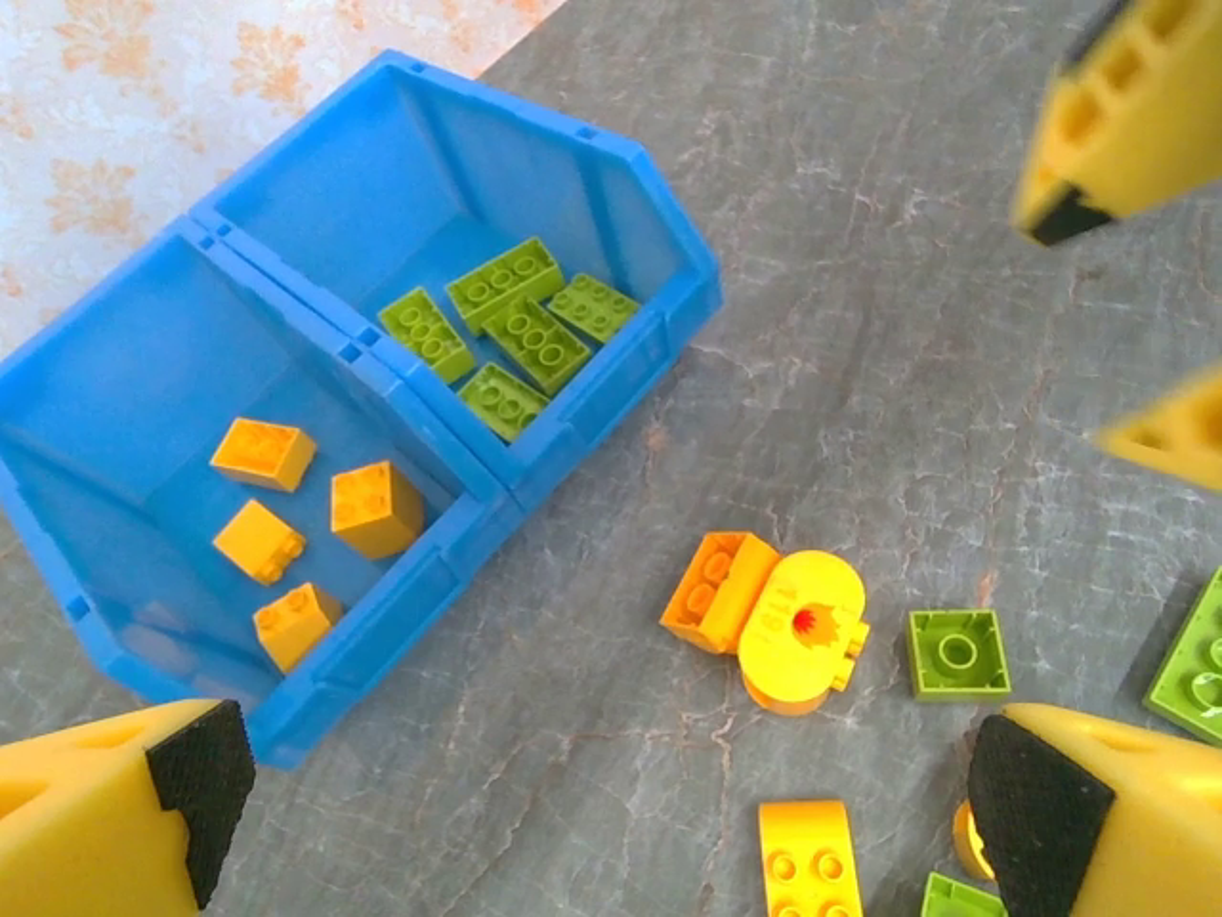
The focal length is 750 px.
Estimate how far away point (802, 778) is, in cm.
29.7
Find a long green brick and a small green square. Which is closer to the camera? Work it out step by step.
Long green brick: at (524, 272), depth: about 45.1 cm
Small green square: at (944, 889), depth: about 25.4 cm
Compare the depths: 25.4 < 45.1
Answer: small green square
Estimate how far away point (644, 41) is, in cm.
57.5
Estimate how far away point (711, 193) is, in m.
0.474
